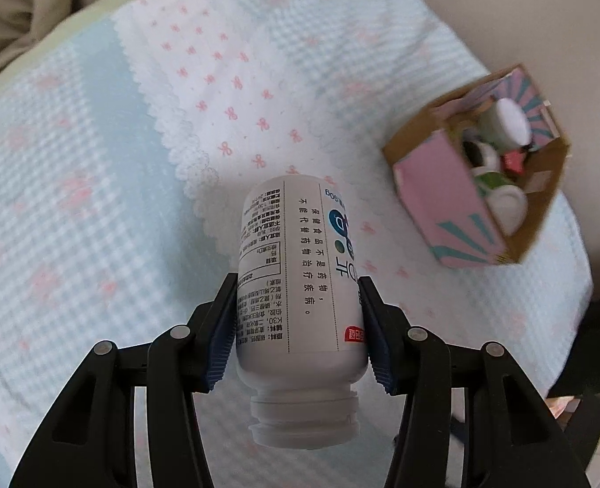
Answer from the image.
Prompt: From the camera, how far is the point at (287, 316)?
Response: ~8.7 centimetres.

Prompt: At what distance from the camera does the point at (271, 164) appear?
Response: ~29.6 centimetres.

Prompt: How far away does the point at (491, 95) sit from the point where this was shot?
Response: ~32.4 centimetres.

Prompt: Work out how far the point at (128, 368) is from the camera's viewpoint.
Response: ~6.5 centimetres.

